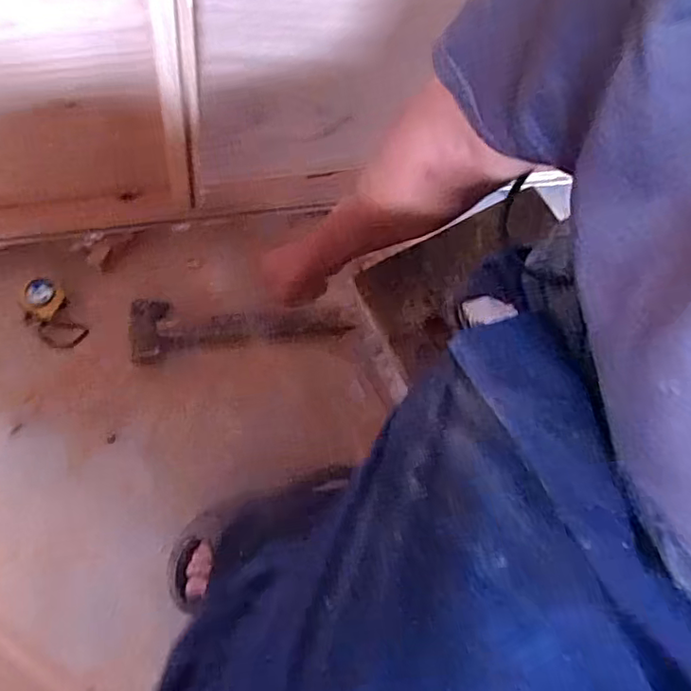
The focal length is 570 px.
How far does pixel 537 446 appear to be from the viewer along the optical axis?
336 mm

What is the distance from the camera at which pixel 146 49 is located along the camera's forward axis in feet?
1.78

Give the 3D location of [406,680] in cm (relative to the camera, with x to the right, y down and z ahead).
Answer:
(2.6, 16.5, 31.2)

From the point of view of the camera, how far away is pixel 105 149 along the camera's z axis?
65.1 cm

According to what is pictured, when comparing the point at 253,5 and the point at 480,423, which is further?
the point at 253,5

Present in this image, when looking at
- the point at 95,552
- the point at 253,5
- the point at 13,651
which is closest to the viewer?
the point at 253,5

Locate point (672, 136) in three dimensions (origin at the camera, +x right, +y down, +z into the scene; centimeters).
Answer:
(11.3, -7.6, 21.8)

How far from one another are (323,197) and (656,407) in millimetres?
632

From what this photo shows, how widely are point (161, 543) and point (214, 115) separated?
1.828 ft

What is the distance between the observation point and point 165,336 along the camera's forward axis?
75.6cm

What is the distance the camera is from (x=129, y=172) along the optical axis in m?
0.69

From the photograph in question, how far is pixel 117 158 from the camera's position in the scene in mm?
669

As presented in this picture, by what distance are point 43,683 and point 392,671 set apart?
553 mm

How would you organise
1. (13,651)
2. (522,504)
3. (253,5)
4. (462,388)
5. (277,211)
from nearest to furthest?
1. (522,504)
2. (462,388)
3. (253,5)
4. (13,651)
5. (277,211)

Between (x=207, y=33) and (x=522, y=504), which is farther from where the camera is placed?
(x=207, y=33)

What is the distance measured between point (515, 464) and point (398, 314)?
0.778 ft

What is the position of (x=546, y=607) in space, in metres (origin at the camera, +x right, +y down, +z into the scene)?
(0.099, 0.133, 0.332)

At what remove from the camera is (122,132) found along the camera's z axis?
63.8 centimetres

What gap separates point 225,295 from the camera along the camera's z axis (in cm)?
84.7

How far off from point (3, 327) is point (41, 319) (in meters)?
0.05

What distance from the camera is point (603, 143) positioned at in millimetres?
249

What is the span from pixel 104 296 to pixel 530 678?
667 mm
